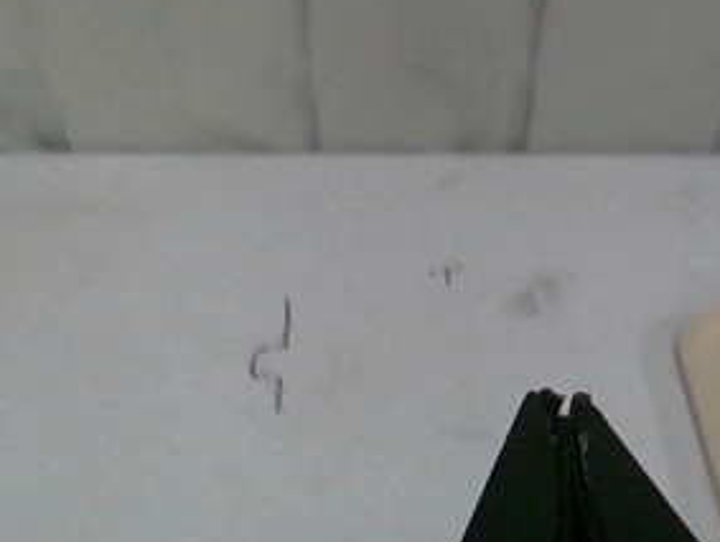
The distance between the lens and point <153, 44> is 53 cm.
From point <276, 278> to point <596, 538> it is 43 cm.
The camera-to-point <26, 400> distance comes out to 45 cm.
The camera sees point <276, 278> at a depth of 51 cm.
